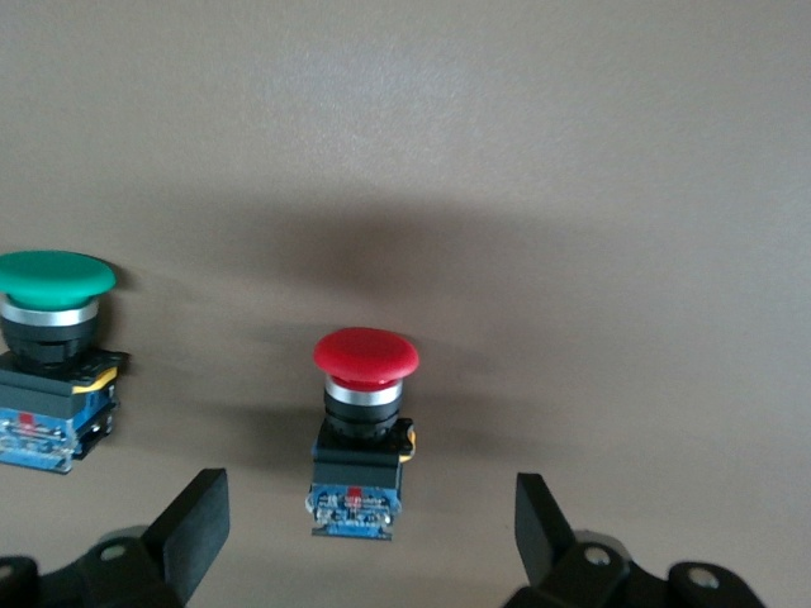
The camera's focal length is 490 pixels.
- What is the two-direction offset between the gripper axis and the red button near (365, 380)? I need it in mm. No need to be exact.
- 4 mm to the left and 34 mm up
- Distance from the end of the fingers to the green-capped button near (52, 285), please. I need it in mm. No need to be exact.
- 126 mm
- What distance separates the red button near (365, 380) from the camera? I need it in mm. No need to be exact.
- 167 mm
